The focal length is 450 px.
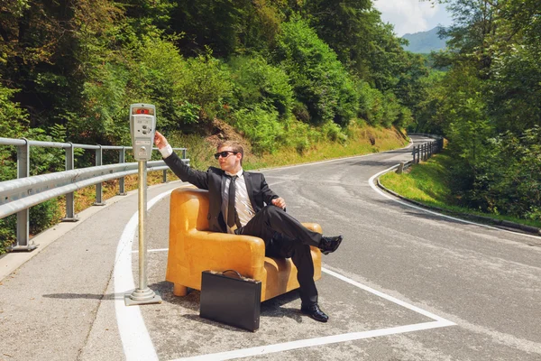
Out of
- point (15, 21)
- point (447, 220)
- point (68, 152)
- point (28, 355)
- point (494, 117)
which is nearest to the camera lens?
point (28, 355)

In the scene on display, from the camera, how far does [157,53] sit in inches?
902

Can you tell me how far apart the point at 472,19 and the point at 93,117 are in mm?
35387

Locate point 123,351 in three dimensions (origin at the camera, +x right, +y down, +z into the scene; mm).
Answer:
(-1020, 1189, 3125)

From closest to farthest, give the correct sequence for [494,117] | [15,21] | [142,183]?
[142,183] → [15,21] → [494,117]

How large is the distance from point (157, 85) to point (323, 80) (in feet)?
67.2

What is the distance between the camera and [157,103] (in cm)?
2088

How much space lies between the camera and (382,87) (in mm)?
67188

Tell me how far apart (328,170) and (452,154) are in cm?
1533

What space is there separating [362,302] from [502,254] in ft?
13.2

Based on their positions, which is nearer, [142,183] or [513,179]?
[142,183]

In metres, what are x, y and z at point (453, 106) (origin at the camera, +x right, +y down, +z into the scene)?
(16.32, -6.62, 39.94)

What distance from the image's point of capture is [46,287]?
172 inches

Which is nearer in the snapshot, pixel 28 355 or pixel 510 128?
pixel 28 355

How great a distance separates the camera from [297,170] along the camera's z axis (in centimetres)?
2445

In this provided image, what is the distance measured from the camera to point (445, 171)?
98.7 feet

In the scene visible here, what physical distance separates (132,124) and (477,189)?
21.6 metres

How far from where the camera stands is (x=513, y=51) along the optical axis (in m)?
15.9

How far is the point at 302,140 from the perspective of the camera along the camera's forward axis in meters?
33.0

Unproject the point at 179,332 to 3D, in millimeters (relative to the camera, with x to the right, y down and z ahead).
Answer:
(-720, 1206, 3564)

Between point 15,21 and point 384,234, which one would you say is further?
point 15,21

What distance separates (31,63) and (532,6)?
16.6m

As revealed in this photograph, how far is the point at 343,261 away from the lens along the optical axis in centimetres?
630
